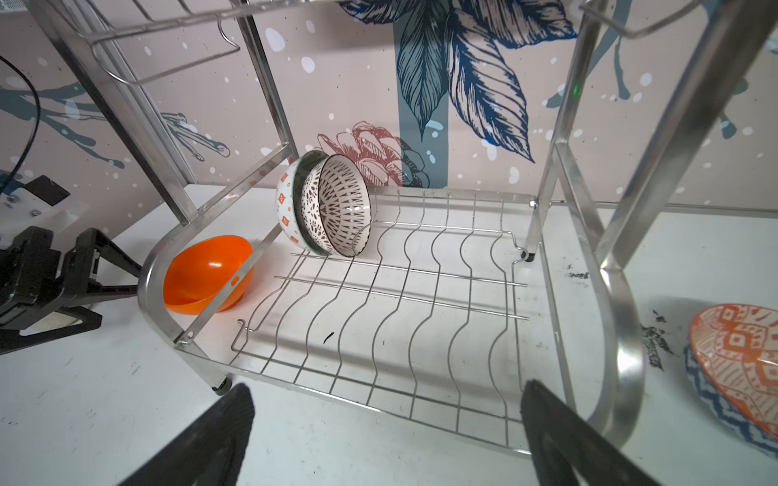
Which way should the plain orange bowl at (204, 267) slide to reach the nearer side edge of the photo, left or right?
left
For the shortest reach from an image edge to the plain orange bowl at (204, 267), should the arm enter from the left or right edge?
left
